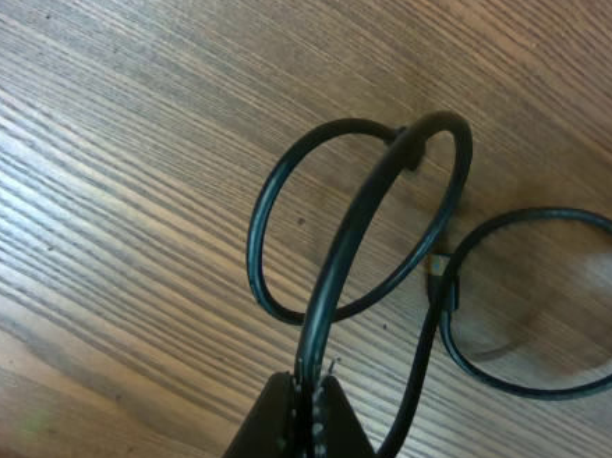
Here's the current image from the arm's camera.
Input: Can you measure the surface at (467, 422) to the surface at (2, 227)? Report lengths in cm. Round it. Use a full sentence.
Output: The vector from the surface at (467, 422) to the surface at (2, 227) has a length of 28 centimeters.
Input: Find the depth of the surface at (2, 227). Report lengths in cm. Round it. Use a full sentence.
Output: The camera sees the surface at (2, 227) at a depth of 22 centimeters.
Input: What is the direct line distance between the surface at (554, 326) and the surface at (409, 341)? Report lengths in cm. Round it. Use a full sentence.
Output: The Euclidean distance from the surface at (554, 326) to the surface at (409, 341) measures 8 centimeters.
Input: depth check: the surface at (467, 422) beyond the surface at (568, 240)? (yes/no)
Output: Yes.
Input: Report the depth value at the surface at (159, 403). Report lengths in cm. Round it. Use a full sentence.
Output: As far as I can tell, the surface at (159, 403) is 27 centimeters from the camera.
